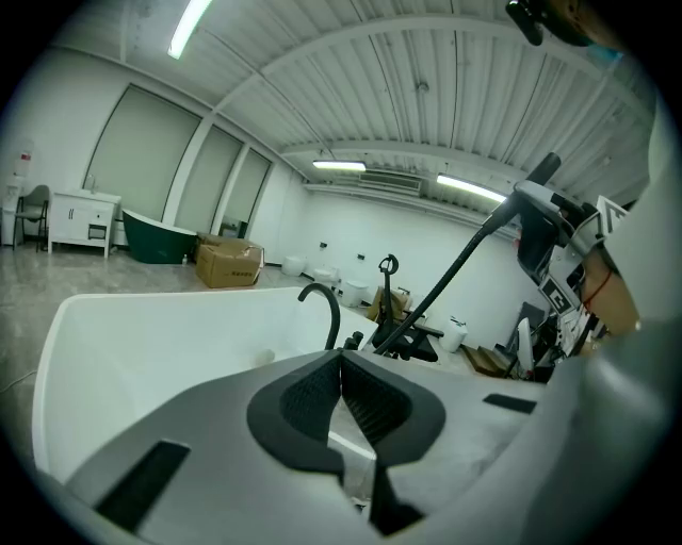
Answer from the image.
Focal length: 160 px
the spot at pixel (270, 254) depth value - 4.3 m
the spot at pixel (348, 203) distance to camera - 4.1 m
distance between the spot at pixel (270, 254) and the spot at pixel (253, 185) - 1.9 m
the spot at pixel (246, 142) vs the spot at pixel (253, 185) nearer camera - the spot at pixel (246, 142)
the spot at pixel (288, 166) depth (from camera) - 3.8 m
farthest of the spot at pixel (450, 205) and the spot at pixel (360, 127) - the spot at pixel (450, 205)
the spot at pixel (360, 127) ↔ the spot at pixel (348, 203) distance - 2.2 m
